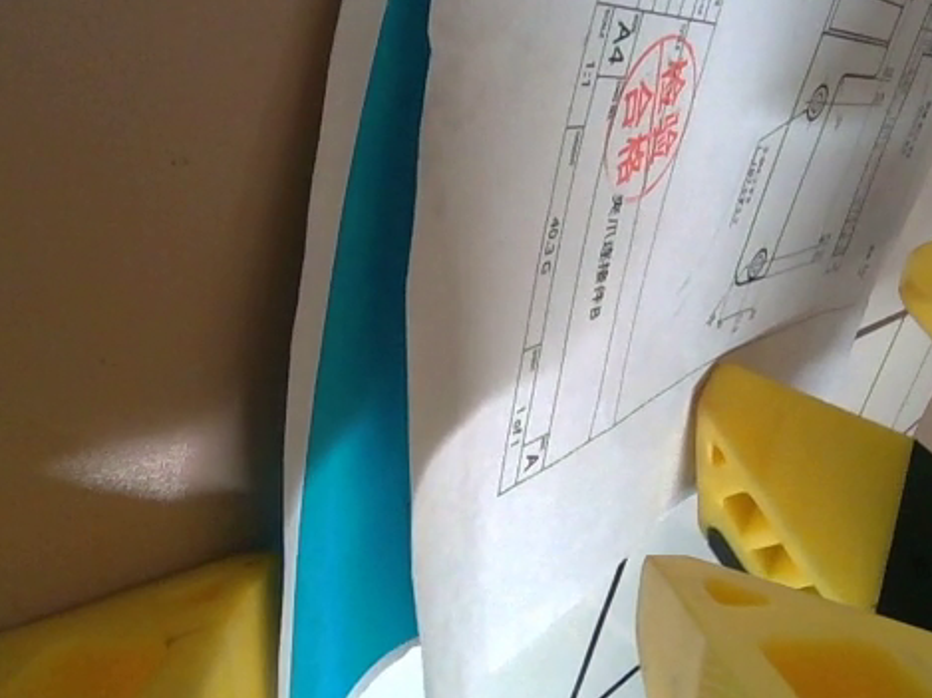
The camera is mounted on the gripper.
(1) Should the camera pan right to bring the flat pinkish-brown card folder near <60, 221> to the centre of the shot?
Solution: no
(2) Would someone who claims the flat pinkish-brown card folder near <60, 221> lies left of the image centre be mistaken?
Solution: no
